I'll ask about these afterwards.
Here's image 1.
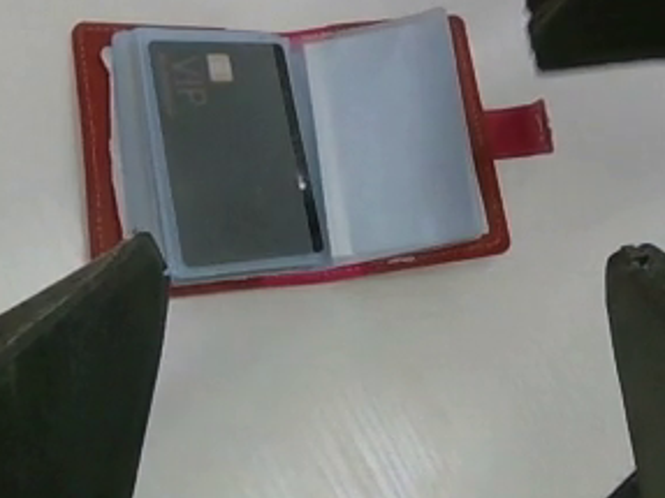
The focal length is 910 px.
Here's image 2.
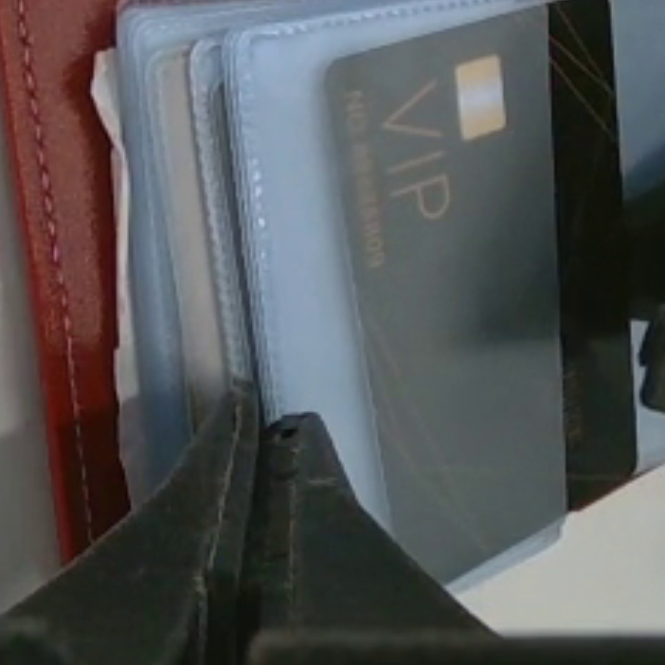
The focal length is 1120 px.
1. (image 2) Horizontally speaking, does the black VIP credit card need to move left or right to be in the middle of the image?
left
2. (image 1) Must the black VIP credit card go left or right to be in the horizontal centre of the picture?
right
